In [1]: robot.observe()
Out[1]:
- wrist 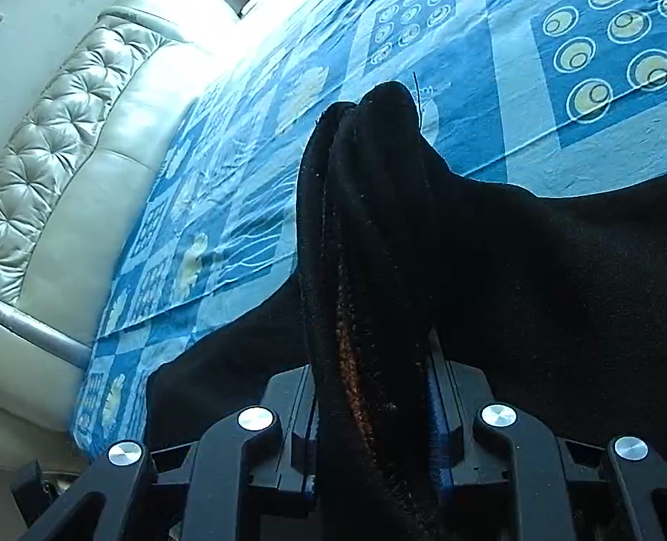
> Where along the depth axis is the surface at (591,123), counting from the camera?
approx. 8.2 inches
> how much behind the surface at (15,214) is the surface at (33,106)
approx. 6.2 inches
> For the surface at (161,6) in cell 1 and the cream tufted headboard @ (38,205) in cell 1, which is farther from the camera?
the surface at (161,6) in cell 1
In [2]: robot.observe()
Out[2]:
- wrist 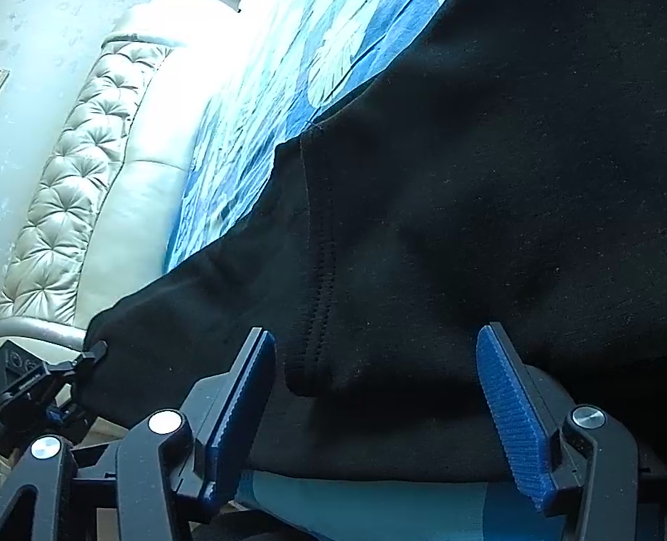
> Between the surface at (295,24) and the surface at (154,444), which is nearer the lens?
the surface at (154,444)
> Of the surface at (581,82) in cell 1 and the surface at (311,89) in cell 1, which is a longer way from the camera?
the surface at (311,89) in cell 1
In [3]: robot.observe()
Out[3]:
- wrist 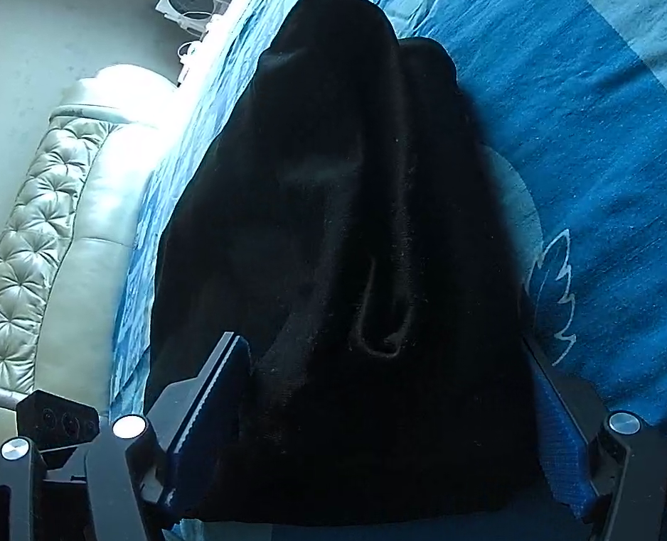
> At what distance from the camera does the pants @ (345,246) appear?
approx. 4.6 inches
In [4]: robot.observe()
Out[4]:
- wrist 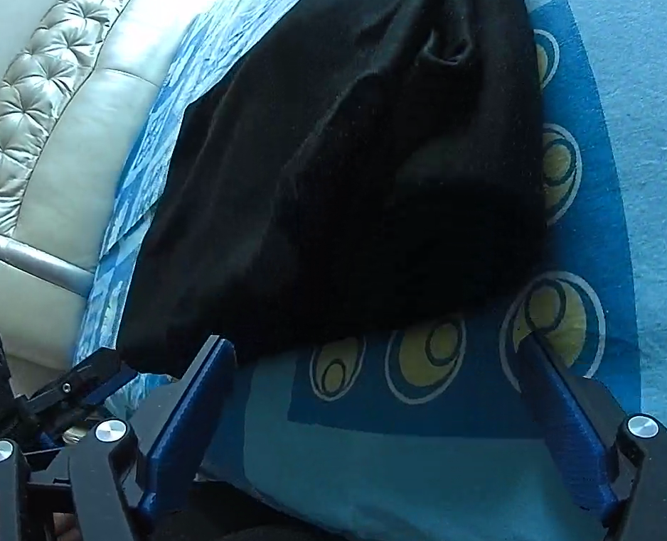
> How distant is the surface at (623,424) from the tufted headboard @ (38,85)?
approx. 56.6 inches
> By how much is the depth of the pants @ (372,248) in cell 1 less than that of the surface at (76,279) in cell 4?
32.7 inches
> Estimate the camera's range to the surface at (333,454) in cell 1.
approx. 3.2 inches
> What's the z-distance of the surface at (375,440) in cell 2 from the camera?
approx. 5.8 inches
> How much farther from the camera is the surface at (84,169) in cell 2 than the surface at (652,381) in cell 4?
45.9 inches
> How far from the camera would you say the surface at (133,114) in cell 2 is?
approx. 53.4 inches
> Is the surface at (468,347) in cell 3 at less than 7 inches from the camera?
yes
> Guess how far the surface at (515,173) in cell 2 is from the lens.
approx. 4.1 inches
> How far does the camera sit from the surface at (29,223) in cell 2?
approx. 44.8 inches
